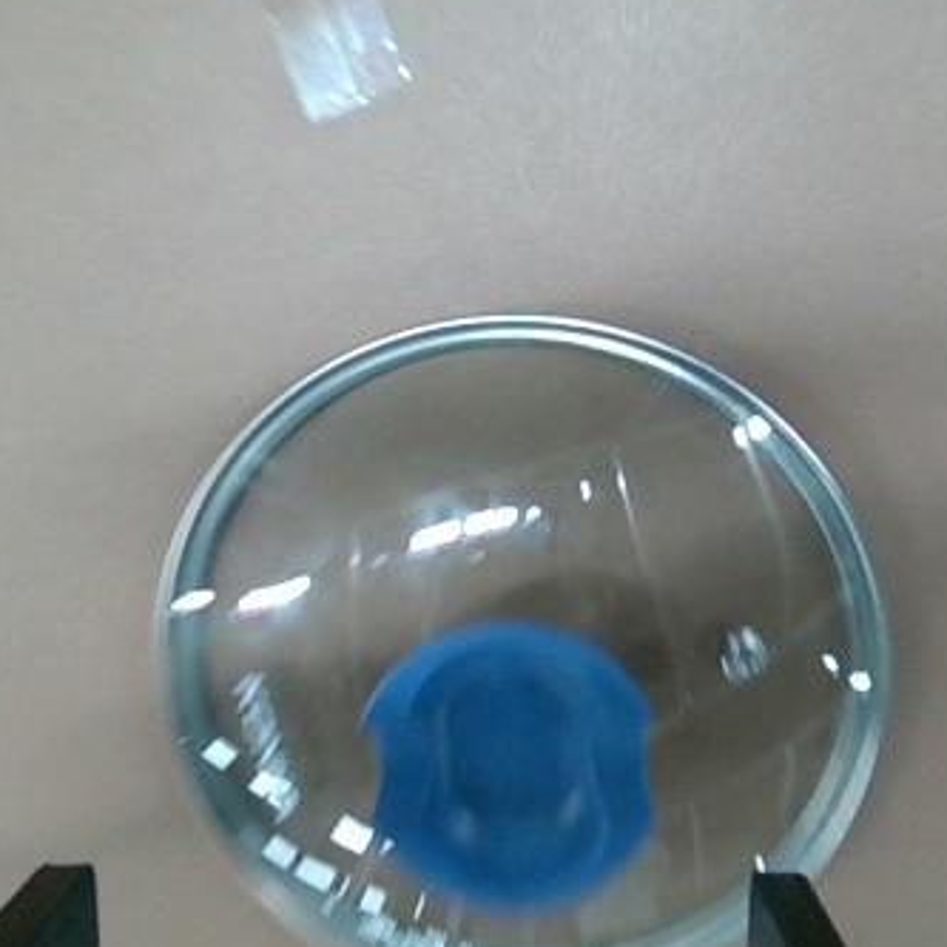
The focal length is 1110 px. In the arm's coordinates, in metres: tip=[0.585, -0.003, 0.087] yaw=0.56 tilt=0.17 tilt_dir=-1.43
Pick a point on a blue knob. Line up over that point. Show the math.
Blue knob: pixel (504, 763)
Going straight down, the gripper lands at: (463, 729)
Error right in the image ≈ 0.007 m
Error up in the image ≈ -0.007 m
Image right, in the arm's axes = (cos(yaw), sin(yaw)) = (cos(0.56), sin(0.56)) = (0.847, 0.531)
Image up, in the arm's axes = (-sin(yaw), cos(yaw)) = (-0.531, 0.847)
Move = error right × image right + error up × image up = 0.007 × (0.847, 0.531) + (-0.007) × (-0.531, 0.847) = (0.010, -0.002) m
Goal = tip + move = (0.585, -0.003) + (0.010, -0.002) = (0.595, -0.005) m
Length of the move = √(0.010² + (-0.002)²) = 0.010 m
Lined up already (within 0.02 m)? 0.010 < 0.02, so yes
